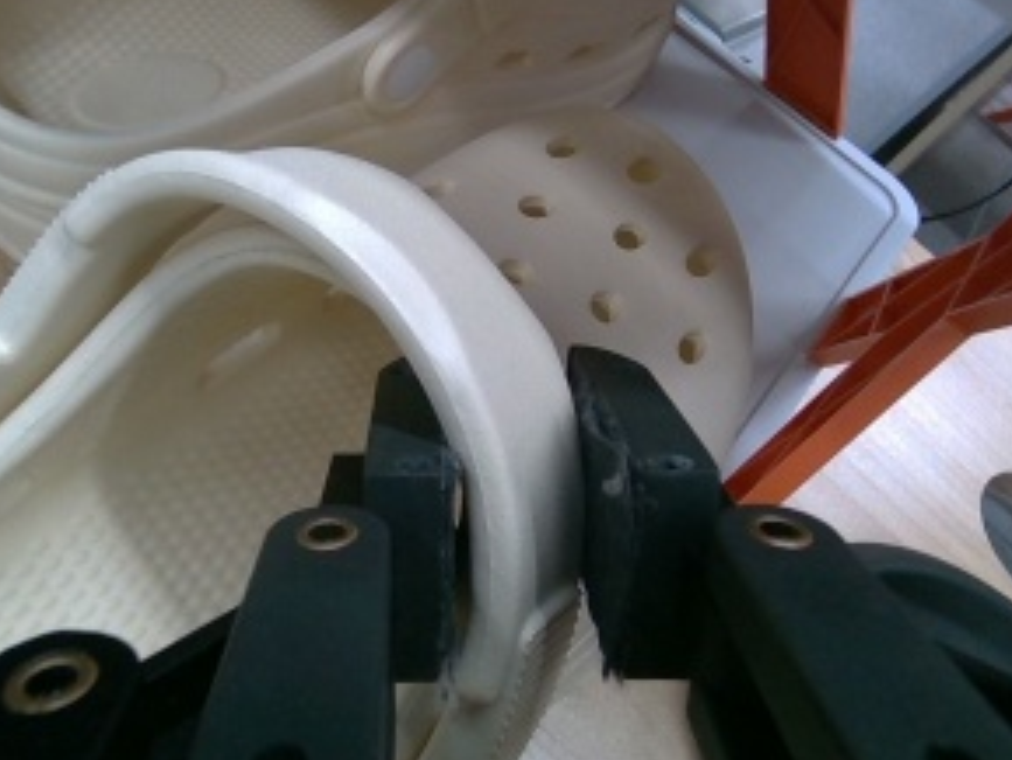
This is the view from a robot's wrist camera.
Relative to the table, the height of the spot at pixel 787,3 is 41 millimetres.
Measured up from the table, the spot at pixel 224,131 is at 64 millimetres.
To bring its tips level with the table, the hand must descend 91 millimetres.
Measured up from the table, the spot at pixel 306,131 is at 57 millimetres.
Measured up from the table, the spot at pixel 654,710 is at 0 millimetres.
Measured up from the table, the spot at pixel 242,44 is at 42 millimetres.
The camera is 186 millimetres above the table.
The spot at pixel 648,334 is 63 millimetres above the table.
